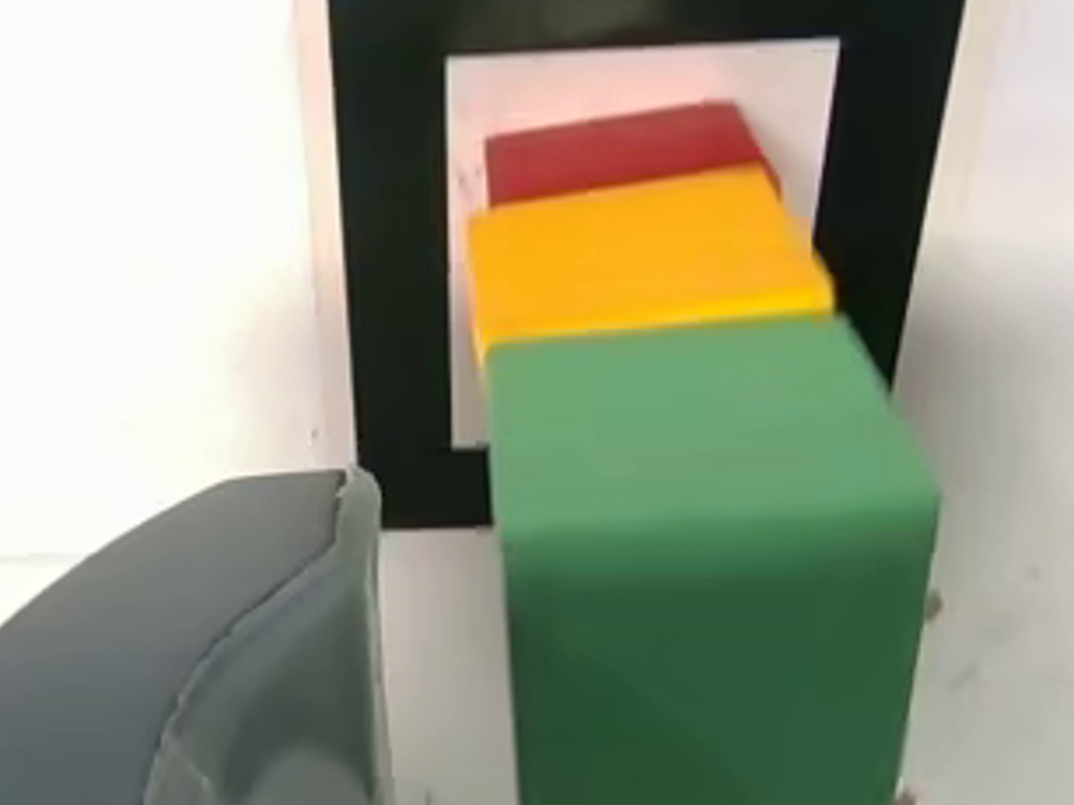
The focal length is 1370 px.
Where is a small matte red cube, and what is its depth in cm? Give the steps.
Location: (617, 152)
Edges: (489, 164), (753, 139)
Size in the image = sqrt((753 - 489)**2 + (164 - 139)**2) = 265 px
True size ~ 4.1 cm
Depth = focal length * true size / size in the image = 1370 * 4.1 / 265 = 21.2 cm
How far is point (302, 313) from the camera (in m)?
0.240
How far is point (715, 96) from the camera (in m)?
0.216
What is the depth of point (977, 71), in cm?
21.2
